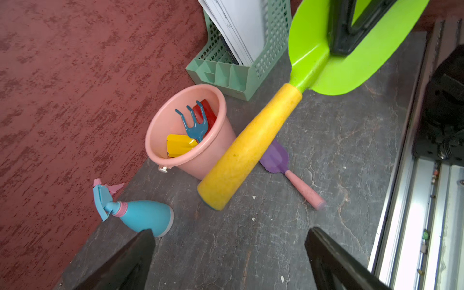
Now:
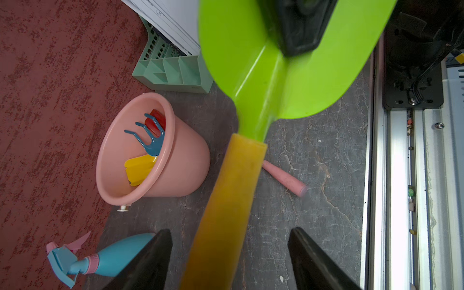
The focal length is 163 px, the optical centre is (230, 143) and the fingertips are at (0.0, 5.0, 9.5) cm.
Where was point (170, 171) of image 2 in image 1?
[206, 154]
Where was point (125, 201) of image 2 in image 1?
[168, 163]
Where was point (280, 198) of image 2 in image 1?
[296, 207]
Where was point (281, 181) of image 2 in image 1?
[301, 191]
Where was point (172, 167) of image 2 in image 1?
[209, 151]
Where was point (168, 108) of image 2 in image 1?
[223, 100]
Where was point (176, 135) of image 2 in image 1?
[223, 124]
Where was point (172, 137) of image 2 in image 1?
[221, 124]
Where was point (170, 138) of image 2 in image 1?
[220, 123]
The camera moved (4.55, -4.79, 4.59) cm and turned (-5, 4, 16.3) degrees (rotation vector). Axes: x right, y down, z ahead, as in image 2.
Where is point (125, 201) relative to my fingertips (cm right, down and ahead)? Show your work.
Same point in image 1: (168, 163)
Lens distortion: small
Corrected for the turn = (168, 163) rotated by (5, -4, -16.3) degrees = (162, 168)
Disparity in x = 162 - 125 = 37 px
Pixels from centre = 162 - 230 = -68 px
Depth = (focal length * move right - pixels from centre * move ahead) / disparity = (163 * 4.55 - (-68) * 4.59) / 37 = (741.65 - (-312.12)) / 37 = 1053.77 / 37 = 28.5 cm
Right of the camera ≈ -18.3 cm
Down from the camera ≈ 9.3 cm
From the fingertips = (right, down, depth) - fingertips = (-18.3, 9.3, 28.5) - (0.0, 5.0, 9.5) = (-18.3, 4.3, 19.0) cm
Between the fingers? no
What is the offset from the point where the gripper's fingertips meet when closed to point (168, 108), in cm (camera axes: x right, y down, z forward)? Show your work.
Same point in image 1: (223, 100)
Lens distortion: small
Corrected for the turn = (223, 100) rotated by (5, -4, -16.3) degrees = (197, 90)
Disparity in x = 197 - 168 = 29 px
Pixels from centre = 197 - 230 = -33 px
Depth = (focal length * move right - pixels from centre * move ahead) / disparity = (163 * 4.55 - (-33) * 4.59) / 29 = (741.65 - (-151.47)) / 29 = 893.12 / 29 = 30.8 cm
Right of the camera ≈ -11.6 cm
Down from the camera ≈ -6.3 cm
From the fingertips = (right, down, depth) - fingertips = (-11.6, -6.3, 30.8) - (0.0, 5.0, 9.5) = (-11.6, -11.3, 21.3) cm
Between the fingers? no
